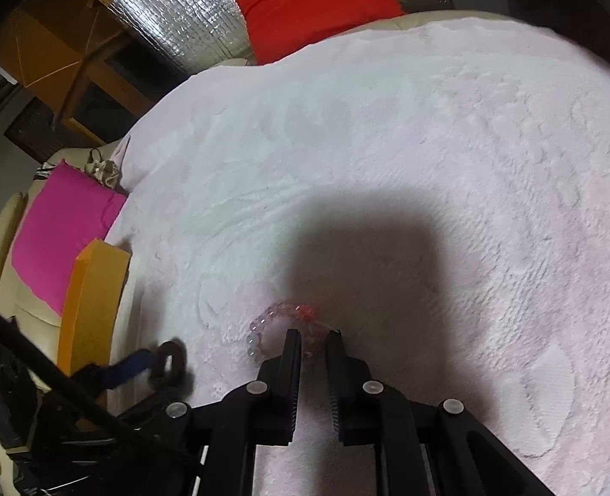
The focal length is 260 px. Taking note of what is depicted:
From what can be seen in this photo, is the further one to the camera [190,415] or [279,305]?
[279,305]

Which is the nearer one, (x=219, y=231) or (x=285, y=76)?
(x=219, y=231)

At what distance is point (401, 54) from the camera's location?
0.219 meters

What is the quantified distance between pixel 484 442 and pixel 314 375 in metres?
0.091

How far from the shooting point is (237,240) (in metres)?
0.195

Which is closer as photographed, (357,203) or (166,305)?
(357,203)

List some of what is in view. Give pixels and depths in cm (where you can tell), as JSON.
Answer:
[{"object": "pink cloth", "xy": [61, 232]}, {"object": "clear pink bead bracelet", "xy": [261, 326]}, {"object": "tie", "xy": [177, 354]}, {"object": "orange box", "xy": [91, 300], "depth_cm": 25.3}, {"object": "towel", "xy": [432, 138], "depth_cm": 15.1}]

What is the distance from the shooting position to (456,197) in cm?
12.8

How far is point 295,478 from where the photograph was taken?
0.323ft

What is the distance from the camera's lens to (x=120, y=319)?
27.3 centimetres

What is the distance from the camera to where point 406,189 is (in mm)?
145

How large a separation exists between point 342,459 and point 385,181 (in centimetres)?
15.8

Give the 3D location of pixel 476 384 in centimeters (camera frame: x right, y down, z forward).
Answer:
(7.4, 5.7, 8.3)

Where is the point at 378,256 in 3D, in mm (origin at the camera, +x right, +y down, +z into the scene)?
(39, 4, 135)

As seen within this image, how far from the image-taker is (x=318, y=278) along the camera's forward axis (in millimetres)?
147

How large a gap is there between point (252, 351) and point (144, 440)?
99mm

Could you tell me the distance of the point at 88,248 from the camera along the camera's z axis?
0.315m

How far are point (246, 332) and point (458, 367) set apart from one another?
12.2 cm
